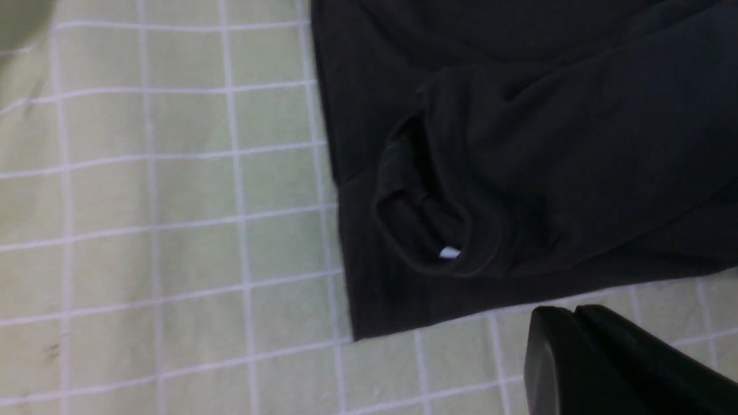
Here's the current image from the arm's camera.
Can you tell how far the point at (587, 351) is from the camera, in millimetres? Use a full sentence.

In camera coordinates, the point at (587, 351) has a depth of 96 mm.

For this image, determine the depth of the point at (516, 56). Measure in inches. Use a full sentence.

The z-distance from the camera to the point at (516, 56) is 13.5 in.

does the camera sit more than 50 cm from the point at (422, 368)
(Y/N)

N

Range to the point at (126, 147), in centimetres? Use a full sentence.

The camera sees the point at (126, 147) at a depth of 28.6 cm.

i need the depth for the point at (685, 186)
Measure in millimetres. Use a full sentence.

From the lens, the point at (685, 186) is about 289 mm away.

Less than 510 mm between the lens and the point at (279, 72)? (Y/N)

Y

